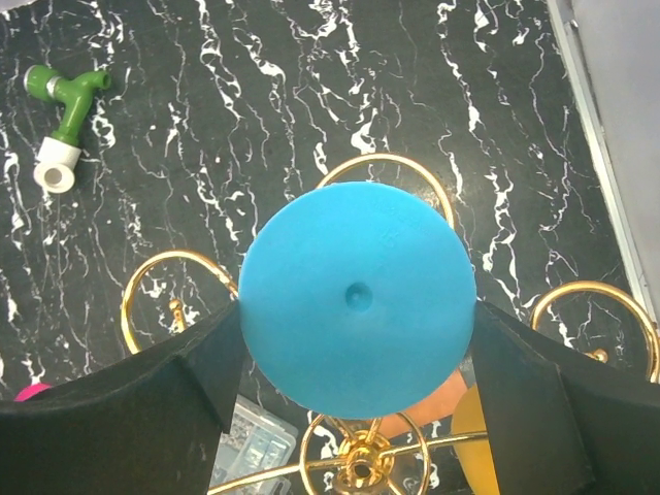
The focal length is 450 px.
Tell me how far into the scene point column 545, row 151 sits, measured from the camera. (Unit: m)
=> 0.476 m
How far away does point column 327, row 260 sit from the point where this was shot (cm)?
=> 13.6 cm
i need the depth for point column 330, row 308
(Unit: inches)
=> 5.4 in
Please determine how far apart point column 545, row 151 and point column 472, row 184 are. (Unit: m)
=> 0.086 m
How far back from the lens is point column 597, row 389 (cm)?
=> 6.9 cm
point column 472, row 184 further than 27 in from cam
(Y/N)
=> N
